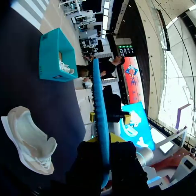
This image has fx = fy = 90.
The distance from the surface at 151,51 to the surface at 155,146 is 6.3 meters.
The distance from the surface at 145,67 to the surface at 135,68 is 1.0 meters.
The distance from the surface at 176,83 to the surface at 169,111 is 1.8 meters.
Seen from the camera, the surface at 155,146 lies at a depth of 1.5 meters.
